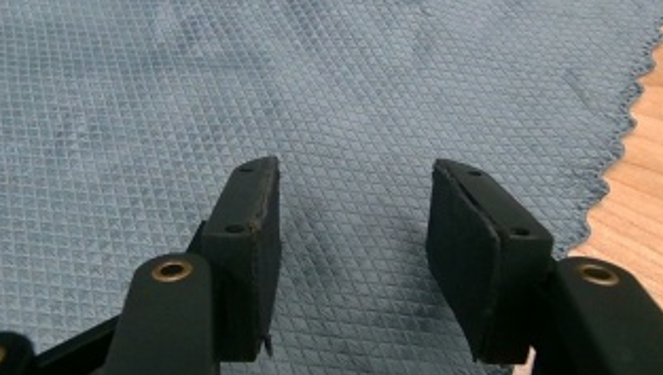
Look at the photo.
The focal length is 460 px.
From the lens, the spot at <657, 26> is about 154 mm away.
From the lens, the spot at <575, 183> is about 122 mm away.
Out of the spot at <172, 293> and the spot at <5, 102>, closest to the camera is the spot at <172, 293>.
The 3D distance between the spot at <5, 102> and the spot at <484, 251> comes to 135 mm.
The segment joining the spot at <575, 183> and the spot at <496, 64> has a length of 44 mm.
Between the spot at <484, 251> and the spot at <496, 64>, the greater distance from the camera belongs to the spot at <496, 64>.
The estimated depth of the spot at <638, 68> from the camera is 144 mm.
